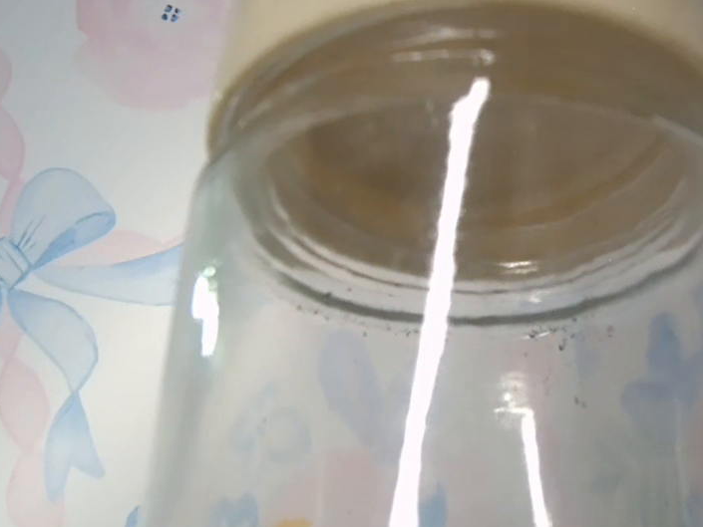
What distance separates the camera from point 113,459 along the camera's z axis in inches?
18.97

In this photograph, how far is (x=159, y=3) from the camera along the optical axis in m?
0.58

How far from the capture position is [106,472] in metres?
0.48

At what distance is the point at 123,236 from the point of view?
52.6cm

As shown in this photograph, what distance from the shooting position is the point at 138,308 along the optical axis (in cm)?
51.1

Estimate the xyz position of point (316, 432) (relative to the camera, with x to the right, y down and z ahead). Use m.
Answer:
(-0.002, 0.014, 0.064)

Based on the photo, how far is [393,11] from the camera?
6.6 cm

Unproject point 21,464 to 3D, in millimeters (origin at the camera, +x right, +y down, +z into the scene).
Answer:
(-194, 116, 480)

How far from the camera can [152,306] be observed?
51.2cm

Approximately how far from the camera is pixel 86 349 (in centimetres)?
50.2
